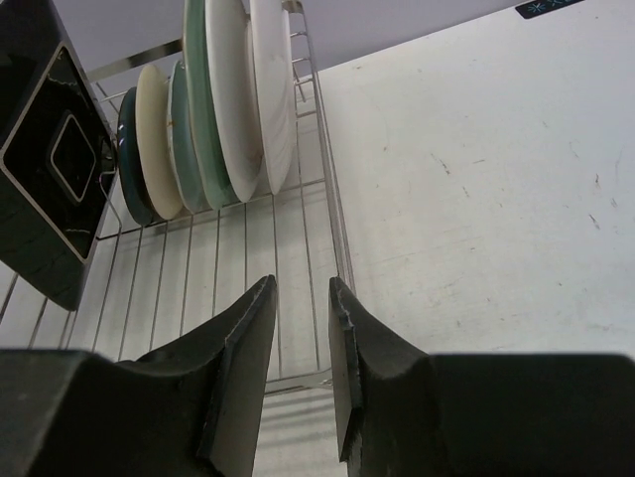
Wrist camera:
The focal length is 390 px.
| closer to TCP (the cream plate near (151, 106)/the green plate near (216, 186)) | The green plate. |
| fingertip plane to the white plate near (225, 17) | 199 millimeters. |
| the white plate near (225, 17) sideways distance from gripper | Left by 57 millimeters. |
